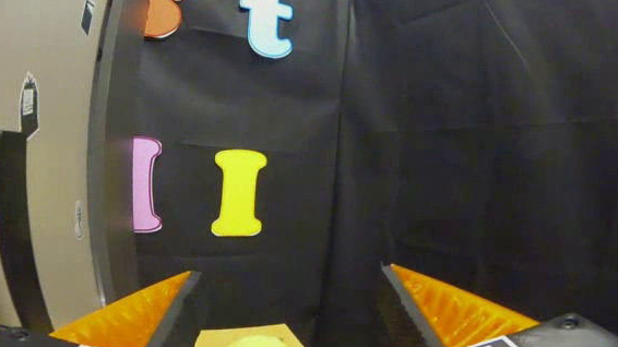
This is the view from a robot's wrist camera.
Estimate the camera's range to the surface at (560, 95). Roughly 545 mm.
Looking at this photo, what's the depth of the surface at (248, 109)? Roughly 1112 mm from the viewpoint.
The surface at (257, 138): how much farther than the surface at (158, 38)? That's about 242 mm.
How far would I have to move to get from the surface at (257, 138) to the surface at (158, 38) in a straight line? Just about 486 mm.
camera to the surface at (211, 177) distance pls It's about 1076 mm away.
